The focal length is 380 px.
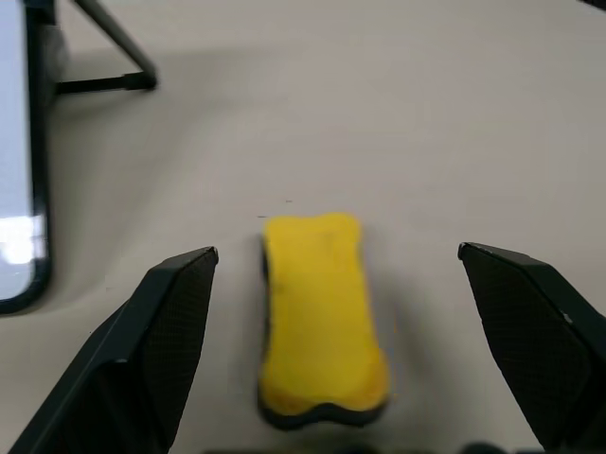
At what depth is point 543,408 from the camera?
7.1 centimetres

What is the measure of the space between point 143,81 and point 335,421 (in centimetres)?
18.3

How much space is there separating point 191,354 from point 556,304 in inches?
2.85

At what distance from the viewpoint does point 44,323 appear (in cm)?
12.1

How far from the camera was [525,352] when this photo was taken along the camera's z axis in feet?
0.246

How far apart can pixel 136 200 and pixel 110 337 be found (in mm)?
100

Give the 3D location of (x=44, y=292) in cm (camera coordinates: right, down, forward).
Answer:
(-8.6, 2.2, 12.5)

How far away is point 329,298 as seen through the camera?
115 millimetres

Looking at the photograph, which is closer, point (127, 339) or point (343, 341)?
point (127, 339)

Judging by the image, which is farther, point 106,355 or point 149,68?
point 149,68

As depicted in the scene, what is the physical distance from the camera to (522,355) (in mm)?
76

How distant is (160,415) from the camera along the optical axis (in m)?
0.066

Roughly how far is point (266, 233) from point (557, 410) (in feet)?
0.298

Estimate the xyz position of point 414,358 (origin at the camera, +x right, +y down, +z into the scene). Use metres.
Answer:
(0.035, 0.040, 0.113)

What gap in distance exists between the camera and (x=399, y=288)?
127 mm

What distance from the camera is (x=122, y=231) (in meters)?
0.141

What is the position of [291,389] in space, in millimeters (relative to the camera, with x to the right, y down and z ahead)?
(-2, 43, 98)

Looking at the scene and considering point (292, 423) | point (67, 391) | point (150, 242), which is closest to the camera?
point (67, 391)

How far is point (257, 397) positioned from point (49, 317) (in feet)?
0.241

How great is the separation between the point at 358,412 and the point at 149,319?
0.062 meters

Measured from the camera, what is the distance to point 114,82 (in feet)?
0.639

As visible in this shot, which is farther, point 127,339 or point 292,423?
point 292,423

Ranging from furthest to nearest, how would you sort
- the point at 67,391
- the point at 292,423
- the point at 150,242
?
the point at 150,242, the point at 292,423, the point at 67,391
